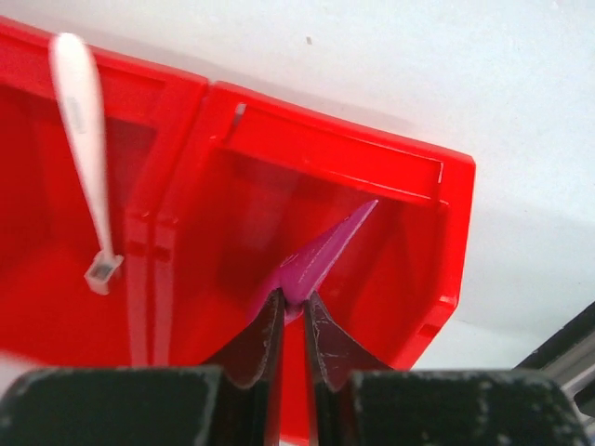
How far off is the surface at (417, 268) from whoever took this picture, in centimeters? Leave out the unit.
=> 16.0
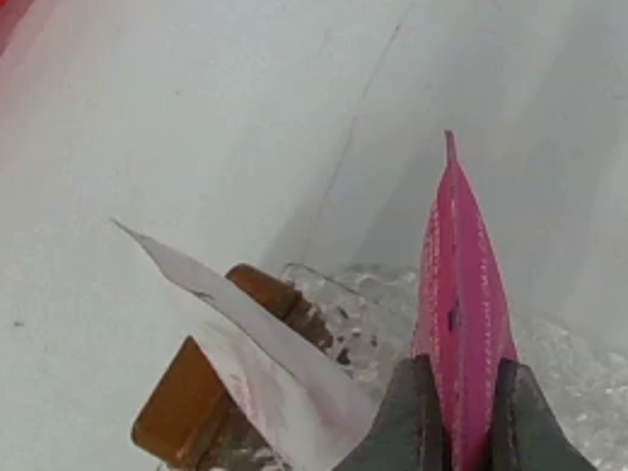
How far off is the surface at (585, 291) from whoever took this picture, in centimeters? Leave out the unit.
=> 33.6
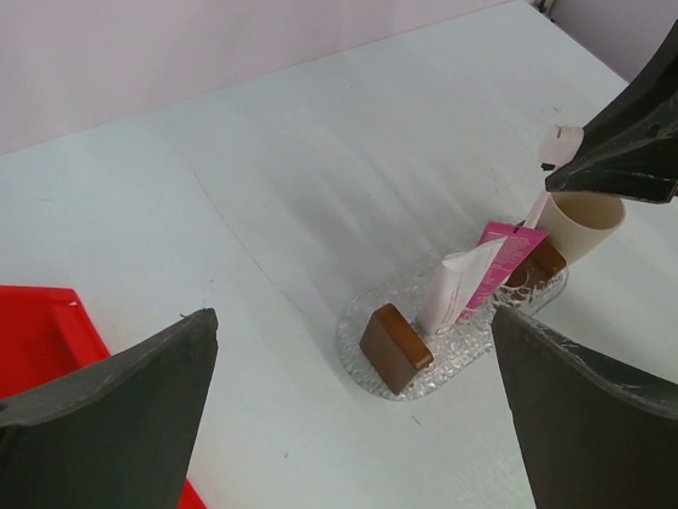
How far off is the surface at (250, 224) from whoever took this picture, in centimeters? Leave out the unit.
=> 50.7
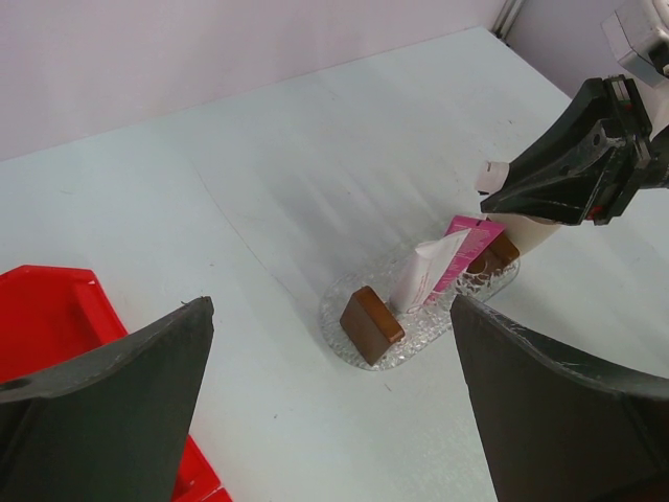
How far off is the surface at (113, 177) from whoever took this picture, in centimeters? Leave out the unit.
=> 49.6
